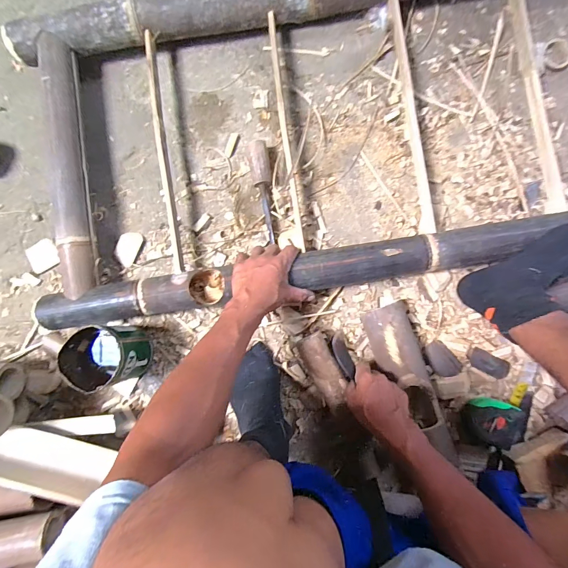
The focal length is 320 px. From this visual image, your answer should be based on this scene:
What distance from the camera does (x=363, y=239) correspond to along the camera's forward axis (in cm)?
61.5

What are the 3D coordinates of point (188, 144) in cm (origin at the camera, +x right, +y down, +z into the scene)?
(-18.9, -27.5, 63.3)

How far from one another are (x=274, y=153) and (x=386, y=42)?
30.6 centimetres

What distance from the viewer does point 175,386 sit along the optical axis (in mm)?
345

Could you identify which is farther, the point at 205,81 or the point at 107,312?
the point at 205,81

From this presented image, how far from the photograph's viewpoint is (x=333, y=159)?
0.626 meters

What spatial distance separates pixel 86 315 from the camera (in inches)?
21.55

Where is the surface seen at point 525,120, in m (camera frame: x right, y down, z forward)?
(0.459, -0.311, 0.609)

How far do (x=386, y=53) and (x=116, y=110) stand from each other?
546 mm

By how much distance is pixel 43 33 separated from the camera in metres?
0.570

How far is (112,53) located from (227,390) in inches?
26.61

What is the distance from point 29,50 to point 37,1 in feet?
0.574

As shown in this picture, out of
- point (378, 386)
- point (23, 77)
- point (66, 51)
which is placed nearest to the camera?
point (378, 386)

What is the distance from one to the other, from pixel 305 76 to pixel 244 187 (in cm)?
25.0

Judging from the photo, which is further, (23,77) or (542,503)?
(23,77)

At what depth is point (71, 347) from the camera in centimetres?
52.2

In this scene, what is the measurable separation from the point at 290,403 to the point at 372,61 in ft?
2.225

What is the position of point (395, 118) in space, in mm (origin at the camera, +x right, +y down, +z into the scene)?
(217, -320, 621)

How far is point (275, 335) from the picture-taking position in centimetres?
60.9

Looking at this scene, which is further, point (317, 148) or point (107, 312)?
point (317, 148)

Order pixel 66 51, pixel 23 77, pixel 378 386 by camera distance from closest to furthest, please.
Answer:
pixel 378 386, pixel 66 51, pixel 23 77

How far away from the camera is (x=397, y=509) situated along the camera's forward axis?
45.6cm

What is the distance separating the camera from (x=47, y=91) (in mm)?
552
